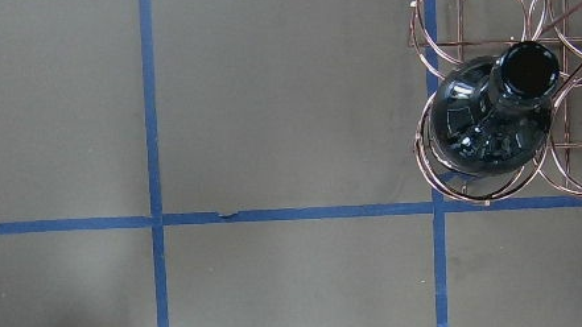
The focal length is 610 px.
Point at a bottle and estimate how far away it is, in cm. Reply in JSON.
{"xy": [492, 103], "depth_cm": 29.7}
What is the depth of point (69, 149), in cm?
52.7
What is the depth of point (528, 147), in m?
0.349
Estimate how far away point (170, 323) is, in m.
0.535
